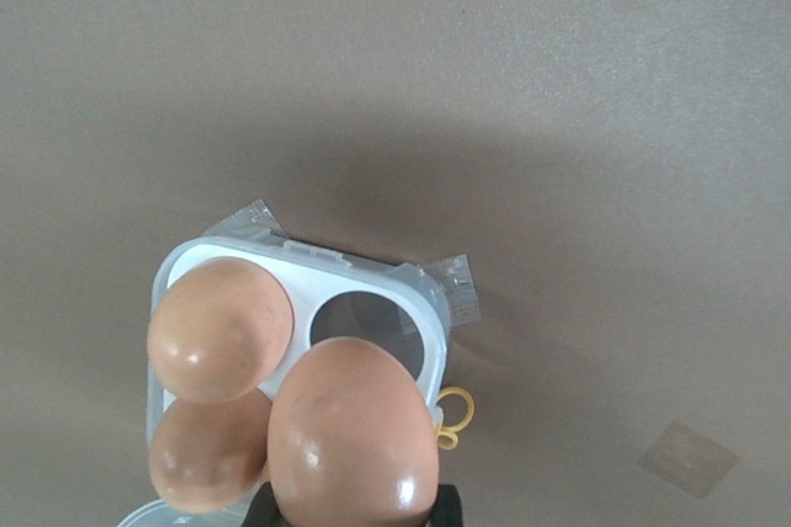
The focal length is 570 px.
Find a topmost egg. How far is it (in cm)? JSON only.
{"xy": [219, 332], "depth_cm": 16.9}
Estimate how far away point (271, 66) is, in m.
0.196
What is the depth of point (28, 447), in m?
0.275
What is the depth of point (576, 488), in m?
0.225
